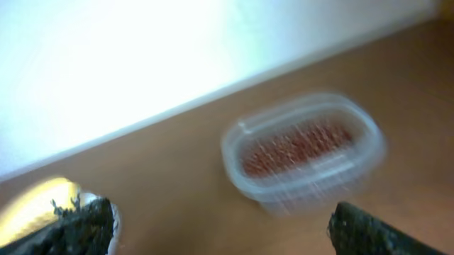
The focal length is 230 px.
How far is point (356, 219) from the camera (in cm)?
7.9
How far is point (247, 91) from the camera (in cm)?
53.2
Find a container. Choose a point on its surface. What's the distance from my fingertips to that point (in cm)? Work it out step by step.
Where the fingertips would meet: pixel (224, 211), depth: about 9.5 cm
Container: pixel (325, 178), depth: about 21.1 cm
Ahead = object depth - fingertip depth = 21.1 - 9.5 = 11.6 cm
Right of the fingertips: about 9.2 cm
Down from the fingertips: about 1.2 cm
Total distance = sqrt(ahead^2 + right^2 + down^2) = sqrt(11.6^2 + 9.2^2 + 1.2^2) = 14.9 cm
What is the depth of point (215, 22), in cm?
50.8
